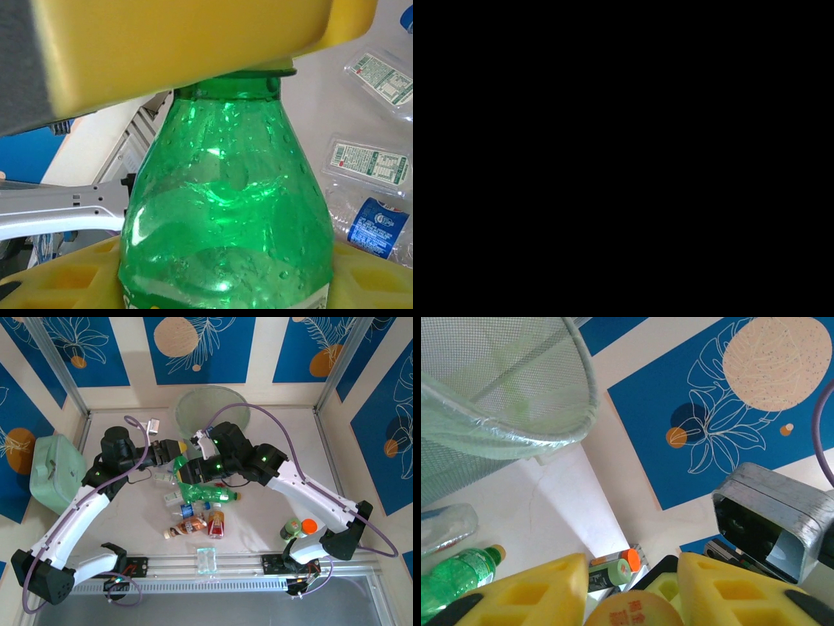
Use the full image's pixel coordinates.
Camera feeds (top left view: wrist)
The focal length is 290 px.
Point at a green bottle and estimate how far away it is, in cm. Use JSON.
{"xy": [226, 193], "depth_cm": 6.2}
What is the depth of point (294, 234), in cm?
6.3
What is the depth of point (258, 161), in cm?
6.4
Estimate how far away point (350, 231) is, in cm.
30.3
